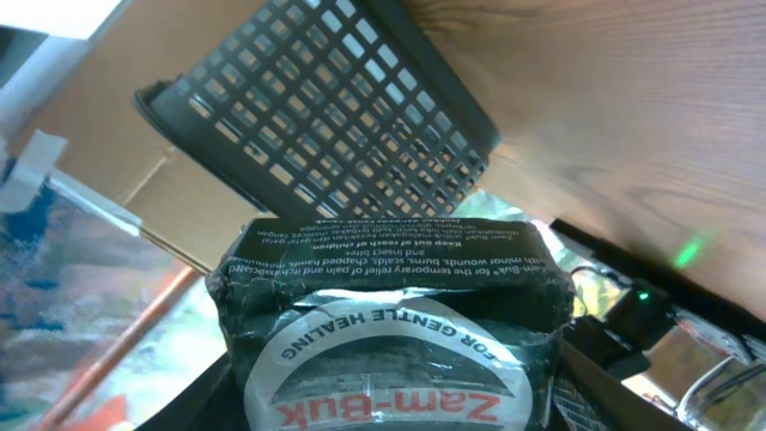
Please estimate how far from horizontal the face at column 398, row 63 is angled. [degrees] 81
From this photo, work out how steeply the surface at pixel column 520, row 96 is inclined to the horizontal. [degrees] 0
